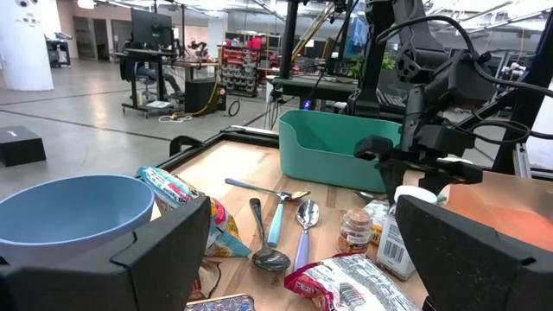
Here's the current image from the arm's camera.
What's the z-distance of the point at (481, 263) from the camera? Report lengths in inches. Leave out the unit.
2.7

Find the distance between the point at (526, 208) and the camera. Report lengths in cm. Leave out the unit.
55.5

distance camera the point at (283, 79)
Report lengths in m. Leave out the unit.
1.317

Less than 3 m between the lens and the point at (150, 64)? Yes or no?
no

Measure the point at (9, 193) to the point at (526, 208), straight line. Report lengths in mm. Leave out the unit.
2939

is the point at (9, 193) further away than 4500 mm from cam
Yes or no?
no

